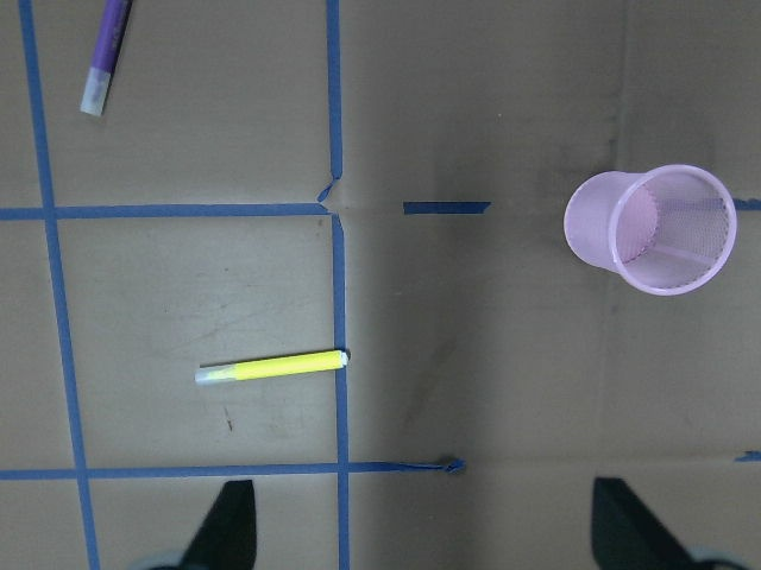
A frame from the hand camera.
(1) The purple pen is to the right of the end effector, true? Return a boolean.
Solution: false
(2) how about the purple pen, up or down from the tool axis in the gripper cam?
Solution: up
(3) How far past the fingertips, in the pointing direction, is the purple pen? (in centimeters)
Solution: 29.4cm
